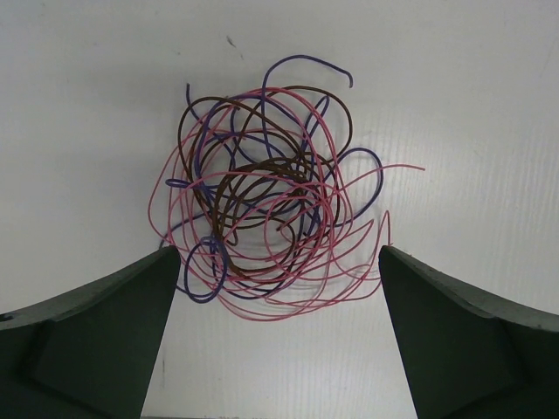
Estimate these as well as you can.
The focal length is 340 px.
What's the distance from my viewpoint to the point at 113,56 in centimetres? 21.4 cm
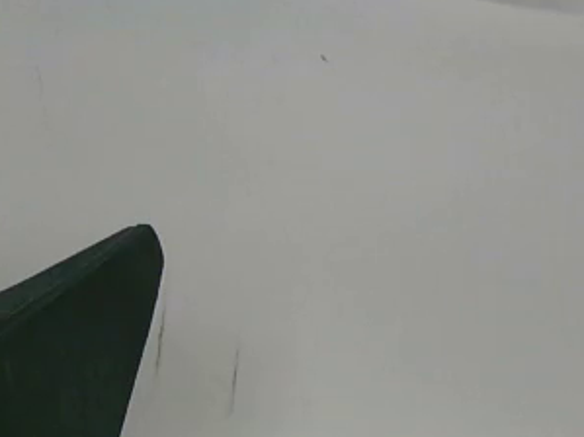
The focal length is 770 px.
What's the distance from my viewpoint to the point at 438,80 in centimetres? 54.3 cm
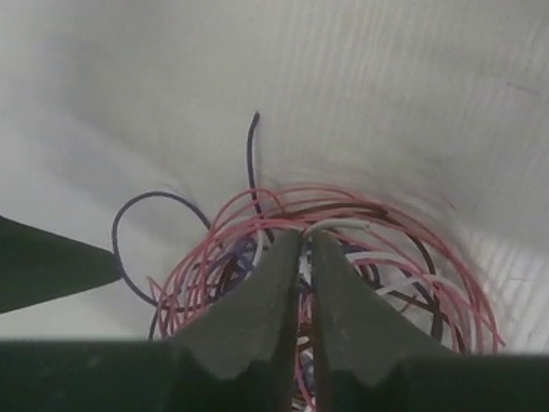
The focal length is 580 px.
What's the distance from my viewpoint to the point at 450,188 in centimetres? 18.9 cm
